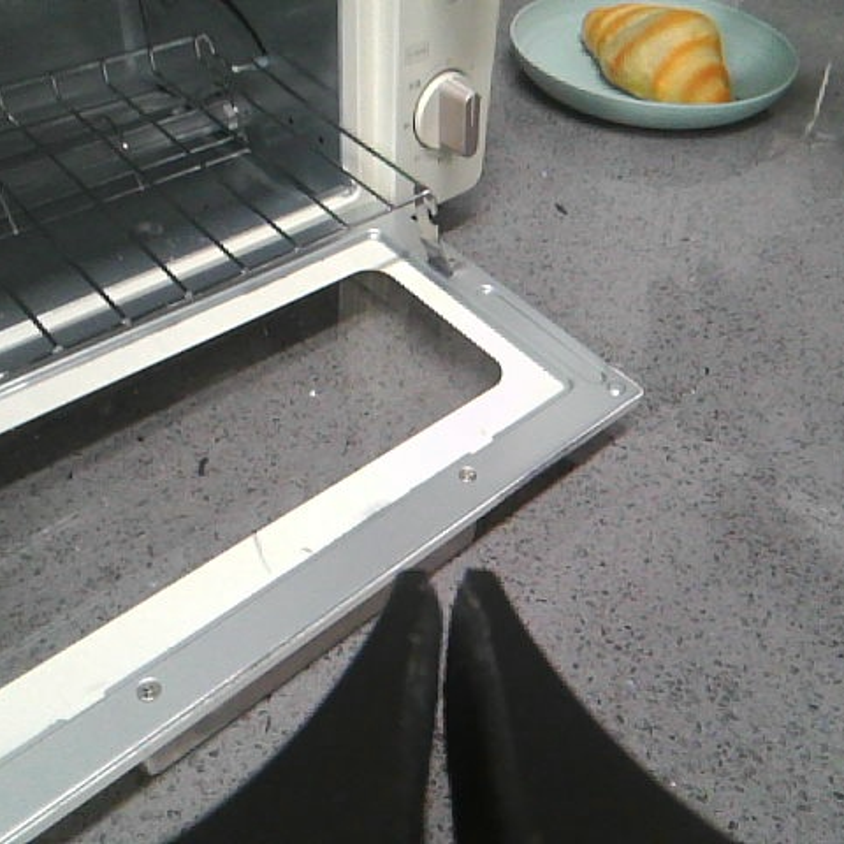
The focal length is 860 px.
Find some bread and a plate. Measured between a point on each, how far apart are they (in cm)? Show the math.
Bread: at (656, 51), depth ≈ 57.5 cm
Plate: at (556, 60), depth ≈ 62.0 cm
Difference across the image ≈ 6.1 cm
Depth difference = 62.0 - 57.5 = 4.5 cm
Distance = √(difference across the image² + depth difference²) = √(6.1² + 4.5²) = 7.6 cm
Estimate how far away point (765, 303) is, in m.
0.436
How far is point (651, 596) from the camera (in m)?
0.308
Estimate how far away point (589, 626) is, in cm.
29.9
